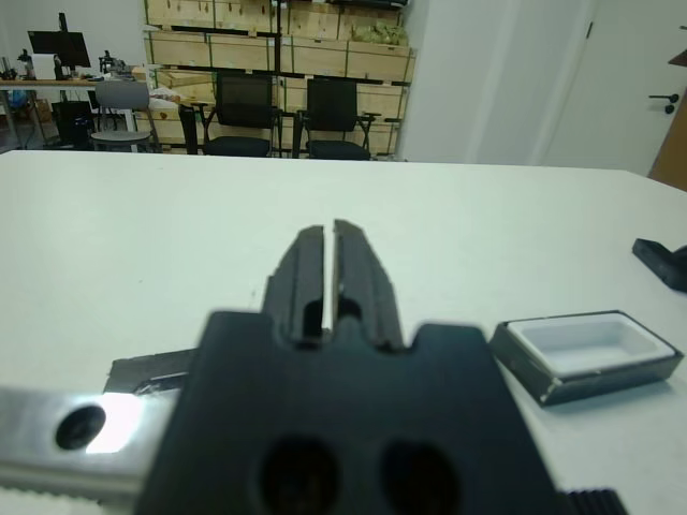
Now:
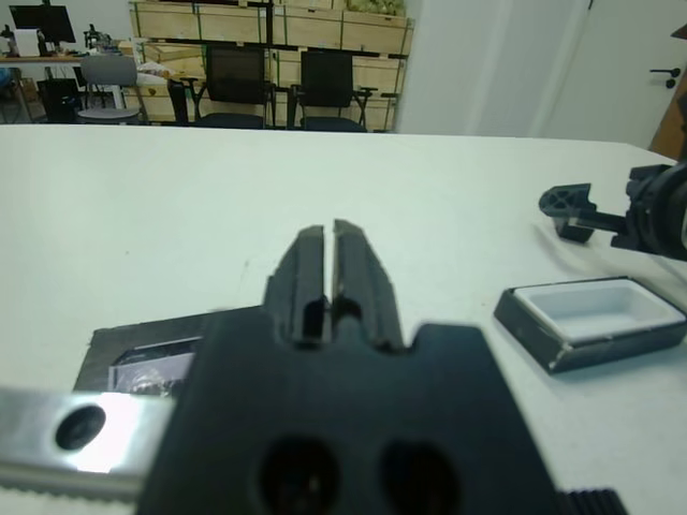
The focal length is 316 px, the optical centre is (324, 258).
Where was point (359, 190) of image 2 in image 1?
[361, 219]
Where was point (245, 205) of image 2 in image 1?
[252, 234]
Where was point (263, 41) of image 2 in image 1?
[271, 69]
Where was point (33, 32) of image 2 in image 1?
[50, 57]
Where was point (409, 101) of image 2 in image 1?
[411, 126]
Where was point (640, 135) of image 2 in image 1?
[639, 160]
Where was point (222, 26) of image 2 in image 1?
[232, 54]
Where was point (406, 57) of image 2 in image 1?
[408, 84]
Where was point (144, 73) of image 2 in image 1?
[156, 98]
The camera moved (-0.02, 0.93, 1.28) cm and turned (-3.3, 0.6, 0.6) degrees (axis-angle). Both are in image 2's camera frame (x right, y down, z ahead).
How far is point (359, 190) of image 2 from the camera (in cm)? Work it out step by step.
Same point in image 1: (361, 219)
Lens distortion: small
Without the rotation = (361, 219) rotated by (3.3, -0.6, -0.6) degrees = (357, 200)
Shift in y = 200 - 190 = 10 px
Pixels from centre = 200 - 258 = -58 px
Depth = (focal length * move down - pixels from centre * move ahead) / shift = (316 * 0.93 - (-58) * 1.28) / 10 = (293.88 - (-74.24)) / 10 = 368.12 / 10 = 36.8 cm
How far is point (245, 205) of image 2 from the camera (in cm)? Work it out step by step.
Same point in image 1: (252, 234)
Lens distortion: small
Without the rotation = (252, 234) rotated by (3.3, -0.6, -0.6) degrees = (248, 216)
Shift in y = 216 - 205 = 11 px
Pixels from centre = 216 - 258 = -42 px
Depth = (focal length * move down - pixels from centre * move ahead) / shift = (316 * 0.93 - (-42) * 1.28) / 11 = (293.88 - (-53.76)) / 11 = 347.64 / 11 = 31.6 cm
